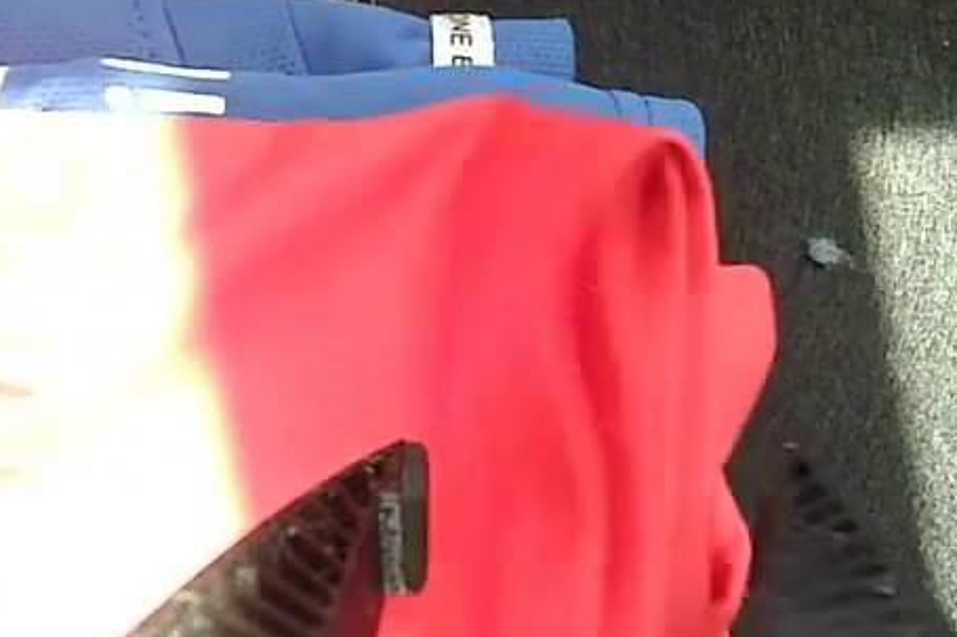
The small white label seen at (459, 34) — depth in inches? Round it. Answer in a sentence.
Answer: I'd estimate 7 in.
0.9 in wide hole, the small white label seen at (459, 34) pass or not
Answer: yes
